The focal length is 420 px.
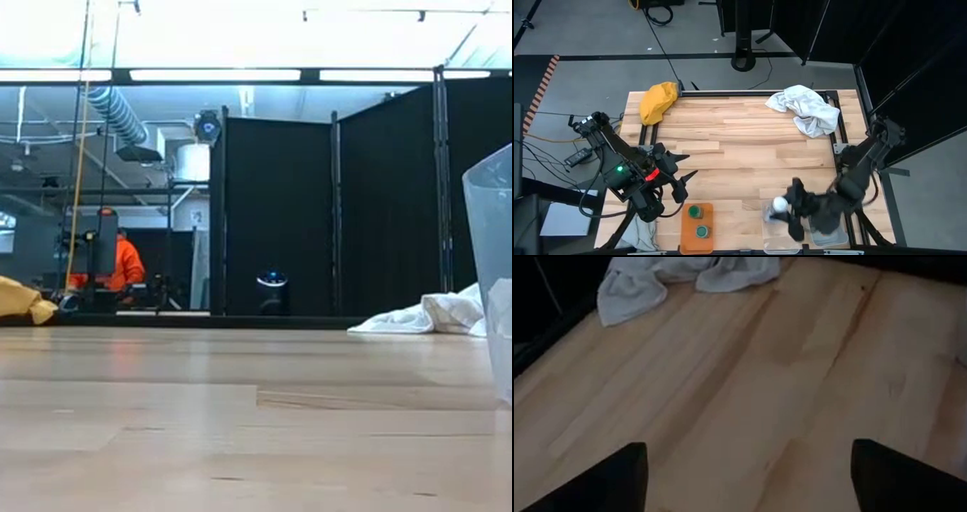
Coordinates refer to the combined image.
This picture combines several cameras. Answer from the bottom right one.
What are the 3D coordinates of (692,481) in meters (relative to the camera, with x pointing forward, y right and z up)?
(0.455, -0.053, -0.106)

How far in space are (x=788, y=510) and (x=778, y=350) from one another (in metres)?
0.235

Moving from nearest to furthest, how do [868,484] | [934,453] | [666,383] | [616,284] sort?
[868,484]
[934,453]
[666,383]
[616,284]

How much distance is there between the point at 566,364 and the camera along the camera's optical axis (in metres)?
0.589

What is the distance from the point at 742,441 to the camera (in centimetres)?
48.8

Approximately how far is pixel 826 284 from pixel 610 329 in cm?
35.0

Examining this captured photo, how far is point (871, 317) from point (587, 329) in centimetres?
43.1

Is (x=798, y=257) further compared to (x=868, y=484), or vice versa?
(x=798, y=257)

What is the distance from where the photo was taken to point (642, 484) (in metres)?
0.097

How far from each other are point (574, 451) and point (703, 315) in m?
0.283

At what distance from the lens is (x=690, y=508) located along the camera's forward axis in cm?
43.4

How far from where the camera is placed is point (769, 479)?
0.454 metres

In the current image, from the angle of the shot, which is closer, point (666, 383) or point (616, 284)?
point (666, 383)

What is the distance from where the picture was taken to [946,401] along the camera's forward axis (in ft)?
1.683

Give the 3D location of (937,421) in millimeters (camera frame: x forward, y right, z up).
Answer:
(495, 225, -42)

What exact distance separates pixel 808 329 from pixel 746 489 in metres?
0.270

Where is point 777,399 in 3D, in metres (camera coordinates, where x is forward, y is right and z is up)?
(0.526, 0.045, -0.019)

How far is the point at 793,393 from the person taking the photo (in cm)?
53.2

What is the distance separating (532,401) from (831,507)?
0.402m

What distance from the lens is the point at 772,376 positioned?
0.553 metres

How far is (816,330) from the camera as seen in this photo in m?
0.610

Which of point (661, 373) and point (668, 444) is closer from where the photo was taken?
point (668, 444)

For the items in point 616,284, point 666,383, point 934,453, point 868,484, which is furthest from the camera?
point 616,284
